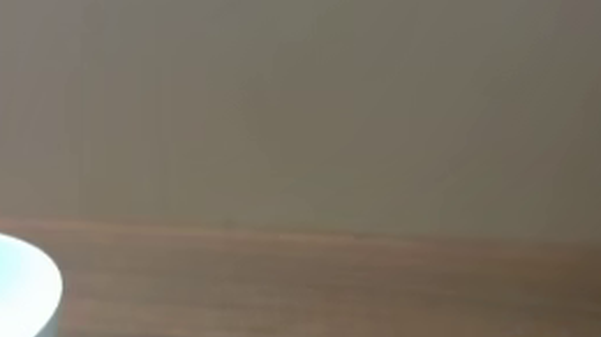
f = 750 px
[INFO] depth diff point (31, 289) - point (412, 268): -21.4cm
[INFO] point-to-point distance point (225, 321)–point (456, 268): 18.5cm
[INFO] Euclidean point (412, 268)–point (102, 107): 28.3cm
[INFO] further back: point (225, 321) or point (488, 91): point (488, 91)
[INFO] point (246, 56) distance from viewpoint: 59.8cm
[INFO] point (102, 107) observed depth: 63.1cm
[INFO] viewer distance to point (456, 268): 56.4cm
